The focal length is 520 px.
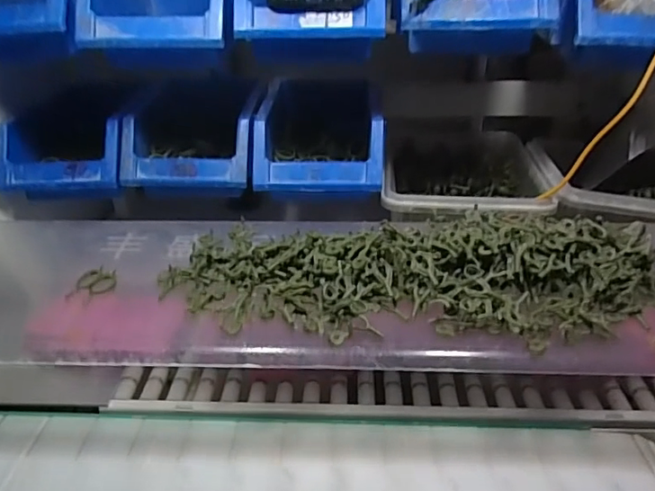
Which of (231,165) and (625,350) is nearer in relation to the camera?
(625,350)

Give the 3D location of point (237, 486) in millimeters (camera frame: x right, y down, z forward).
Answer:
(-63, 168, 367)

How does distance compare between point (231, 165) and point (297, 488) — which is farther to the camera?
point (231, 165)

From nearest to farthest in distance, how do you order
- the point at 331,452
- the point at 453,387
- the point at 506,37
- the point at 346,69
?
the point at 331,452 < the point at 453,387 < the point at 506,37 < the point at 346,69

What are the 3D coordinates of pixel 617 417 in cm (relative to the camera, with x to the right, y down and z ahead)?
(23.4, 13.9, 42.3)

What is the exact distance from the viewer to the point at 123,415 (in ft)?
1.40

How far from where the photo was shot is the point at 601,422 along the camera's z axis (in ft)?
1.37

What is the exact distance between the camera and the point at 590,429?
0.41 meters

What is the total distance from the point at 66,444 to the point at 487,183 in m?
0.48

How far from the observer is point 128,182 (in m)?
0.49

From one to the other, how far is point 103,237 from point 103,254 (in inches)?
0.93

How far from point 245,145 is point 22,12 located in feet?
0.68

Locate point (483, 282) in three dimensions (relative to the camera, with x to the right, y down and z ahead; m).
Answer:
(0.110, 0.026, 0.370)

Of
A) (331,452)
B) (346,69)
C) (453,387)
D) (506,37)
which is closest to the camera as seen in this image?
(331,452)

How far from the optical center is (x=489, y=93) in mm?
606

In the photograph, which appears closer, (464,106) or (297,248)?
(297,248)

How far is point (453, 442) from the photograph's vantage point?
0.40 meters

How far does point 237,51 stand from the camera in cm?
61.0

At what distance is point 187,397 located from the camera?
0.45 m

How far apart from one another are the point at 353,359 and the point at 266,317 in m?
0.07

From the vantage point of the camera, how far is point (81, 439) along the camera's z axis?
0.40m

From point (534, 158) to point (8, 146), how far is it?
527mm

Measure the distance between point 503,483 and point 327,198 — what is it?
444mm
